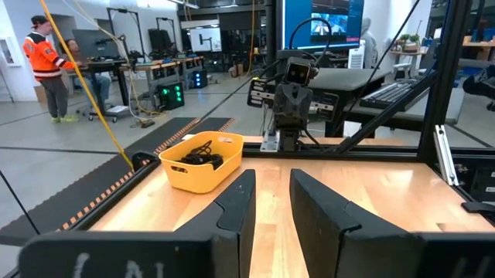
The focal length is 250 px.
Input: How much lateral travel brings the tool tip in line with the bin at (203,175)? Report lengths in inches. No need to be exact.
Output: It's 4 inches to the left.
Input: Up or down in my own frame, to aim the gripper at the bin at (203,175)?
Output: It's down in the gripper's frame.
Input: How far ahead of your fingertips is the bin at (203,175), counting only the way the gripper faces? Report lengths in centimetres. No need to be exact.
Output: It's 38 centimetres.
